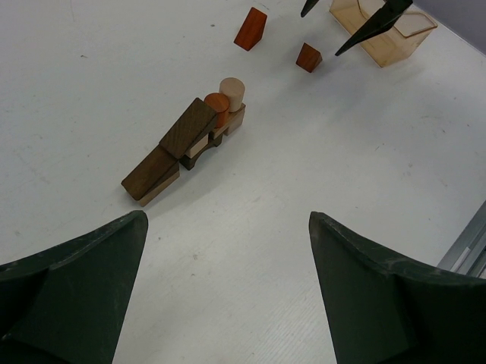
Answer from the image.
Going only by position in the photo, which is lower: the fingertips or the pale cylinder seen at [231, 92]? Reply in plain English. In the photo, the fingertips appear lower than the pale cylinder seen at [231, 92].
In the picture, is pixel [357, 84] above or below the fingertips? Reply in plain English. Pixel [357, 84] appears above the fingertips in the picture.
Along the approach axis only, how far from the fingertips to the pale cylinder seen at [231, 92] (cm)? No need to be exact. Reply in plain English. The approach-axis offset between the TCP and the pale cylinder seen at [231, 92] is 22 cm.
